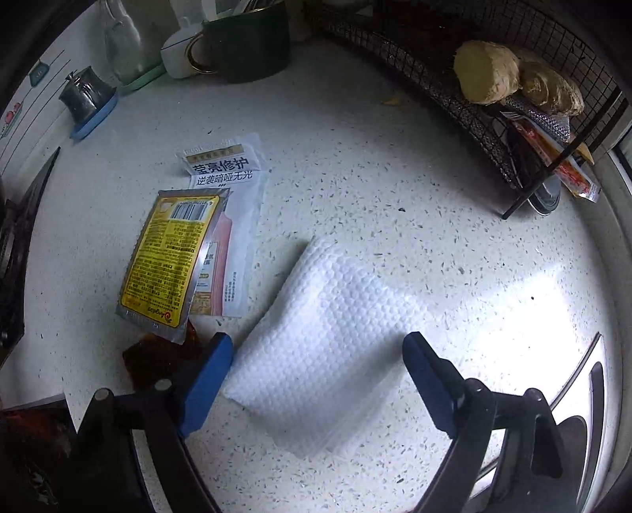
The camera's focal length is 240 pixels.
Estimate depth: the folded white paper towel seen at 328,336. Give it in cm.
Approx. 11.9 cm
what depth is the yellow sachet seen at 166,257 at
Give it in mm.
Approx. 136 mm
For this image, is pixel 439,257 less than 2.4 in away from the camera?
No
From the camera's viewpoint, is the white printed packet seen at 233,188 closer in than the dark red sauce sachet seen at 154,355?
No
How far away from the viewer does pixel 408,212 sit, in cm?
Approx. 15.0 cm
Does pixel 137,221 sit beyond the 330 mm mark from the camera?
No
